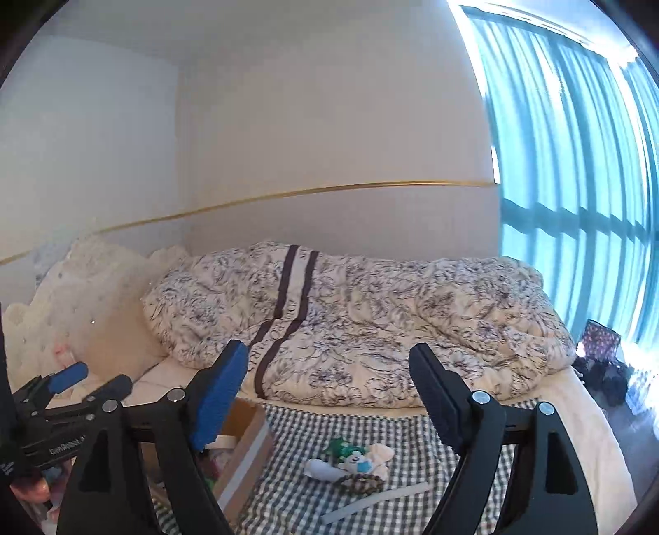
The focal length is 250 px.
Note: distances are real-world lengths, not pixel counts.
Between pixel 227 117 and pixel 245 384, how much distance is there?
5.143ft

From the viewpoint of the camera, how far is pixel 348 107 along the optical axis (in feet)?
3.718

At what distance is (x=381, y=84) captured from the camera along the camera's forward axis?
3.430 ft

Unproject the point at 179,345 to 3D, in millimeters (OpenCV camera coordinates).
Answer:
(-573, 262, 828)

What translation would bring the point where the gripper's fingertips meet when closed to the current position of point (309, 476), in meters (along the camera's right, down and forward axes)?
(-0.039, 0.356, 0.256)

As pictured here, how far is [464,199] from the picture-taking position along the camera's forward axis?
43.31 inches

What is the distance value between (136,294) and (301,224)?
1.046m

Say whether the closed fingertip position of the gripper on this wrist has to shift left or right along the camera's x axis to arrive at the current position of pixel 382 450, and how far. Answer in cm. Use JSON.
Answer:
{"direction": "right", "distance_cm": 10.8}

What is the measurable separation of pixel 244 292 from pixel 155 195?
1.151 meters

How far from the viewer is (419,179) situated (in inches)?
44.87

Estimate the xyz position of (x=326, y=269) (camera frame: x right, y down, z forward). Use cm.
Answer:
(-1.1, -3.0, 106.6)

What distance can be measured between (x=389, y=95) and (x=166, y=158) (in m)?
1.561

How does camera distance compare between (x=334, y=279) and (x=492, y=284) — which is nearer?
(x=492, y=284)

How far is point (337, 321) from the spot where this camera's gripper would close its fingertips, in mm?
787

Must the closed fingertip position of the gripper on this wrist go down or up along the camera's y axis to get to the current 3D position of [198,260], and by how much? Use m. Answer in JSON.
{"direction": "up", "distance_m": 0.110}

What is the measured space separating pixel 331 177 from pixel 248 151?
1.825 feet

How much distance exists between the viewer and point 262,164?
4.421ft

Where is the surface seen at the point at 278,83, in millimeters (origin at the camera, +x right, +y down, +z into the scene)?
(-305, -1171, 1191)

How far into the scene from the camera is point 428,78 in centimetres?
96.1

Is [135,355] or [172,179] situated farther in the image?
[172,179]

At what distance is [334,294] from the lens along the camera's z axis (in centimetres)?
101.8

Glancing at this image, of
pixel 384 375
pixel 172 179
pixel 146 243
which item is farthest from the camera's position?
pixel 172 179

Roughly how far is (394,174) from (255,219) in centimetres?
82.3

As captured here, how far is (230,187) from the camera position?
4.723 ft

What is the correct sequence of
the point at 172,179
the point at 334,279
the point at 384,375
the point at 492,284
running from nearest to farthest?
the point at 384,375, the point at 492,284, the point at 334,279, the point at 172,179

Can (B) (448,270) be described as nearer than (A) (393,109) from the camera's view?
Yes

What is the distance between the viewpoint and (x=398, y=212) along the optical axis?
1.209 m
